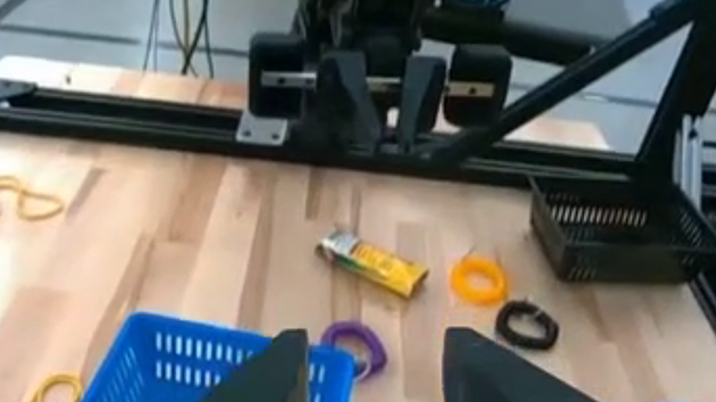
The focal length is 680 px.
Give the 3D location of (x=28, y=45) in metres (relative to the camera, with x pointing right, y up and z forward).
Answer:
(-1.419, 0.670, 2.866)

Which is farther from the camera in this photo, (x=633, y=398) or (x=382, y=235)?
(x=382, y=235)

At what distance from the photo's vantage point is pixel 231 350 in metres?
0.444

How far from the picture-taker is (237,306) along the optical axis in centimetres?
53.9

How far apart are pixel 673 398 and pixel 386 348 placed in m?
0.221

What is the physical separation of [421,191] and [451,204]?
34 mm

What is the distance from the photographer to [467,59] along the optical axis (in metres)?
0.502

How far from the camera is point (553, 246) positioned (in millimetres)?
629

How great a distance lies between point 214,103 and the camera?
78.7 centimetres

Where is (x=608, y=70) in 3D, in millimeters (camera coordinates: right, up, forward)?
(240, 125, 674)

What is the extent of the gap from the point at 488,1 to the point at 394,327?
0.609 metres

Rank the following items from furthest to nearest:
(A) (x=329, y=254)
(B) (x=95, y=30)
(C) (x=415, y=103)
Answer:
(B) (x=95, y=30) → (A) (x=329, y=254) → (C) (x=415, y=103)

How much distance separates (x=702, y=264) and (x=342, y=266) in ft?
1.065

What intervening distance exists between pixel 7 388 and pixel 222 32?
103.45 inches

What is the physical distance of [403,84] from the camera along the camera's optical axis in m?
0.467

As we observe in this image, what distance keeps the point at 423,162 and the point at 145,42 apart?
2596mm

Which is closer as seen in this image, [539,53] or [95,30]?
[539,53]

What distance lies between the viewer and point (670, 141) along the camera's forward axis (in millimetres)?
711

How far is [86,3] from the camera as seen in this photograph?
330.8 centimetres

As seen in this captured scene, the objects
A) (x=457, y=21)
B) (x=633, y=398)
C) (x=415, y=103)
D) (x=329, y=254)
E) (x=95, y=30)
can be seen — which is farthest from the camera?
(x=95, y=30)

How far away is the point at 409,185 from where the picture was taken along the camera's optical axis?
72.2 centimetres

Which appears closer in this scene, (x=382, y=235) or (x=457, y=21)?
(x=382, y=235)

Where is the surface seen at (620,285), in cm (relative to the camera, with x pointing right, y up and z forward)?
(23.9, -7.8, 63.0)
